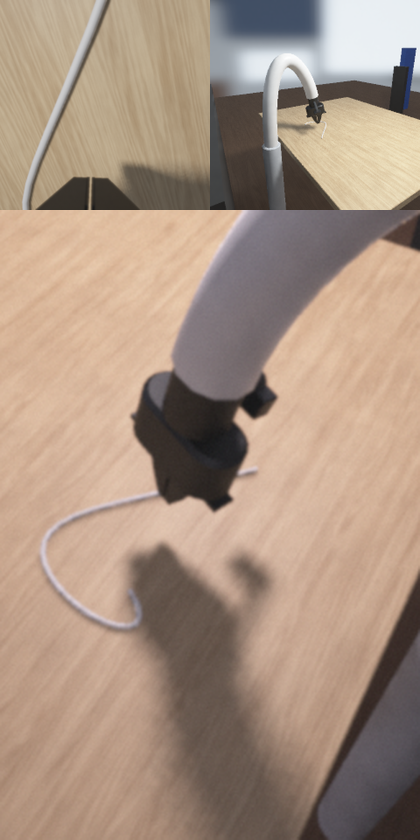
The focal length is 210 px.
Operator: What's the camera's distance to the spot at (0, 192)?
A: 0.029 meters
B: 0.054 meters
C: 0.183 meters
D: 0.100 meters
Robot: C
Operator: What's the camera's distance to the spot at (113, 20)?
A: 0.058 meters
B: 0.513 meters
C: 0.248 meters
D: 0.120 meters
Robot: D
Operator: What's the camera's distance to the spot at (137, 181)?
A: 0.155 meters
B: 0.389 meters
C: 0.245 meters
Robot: A
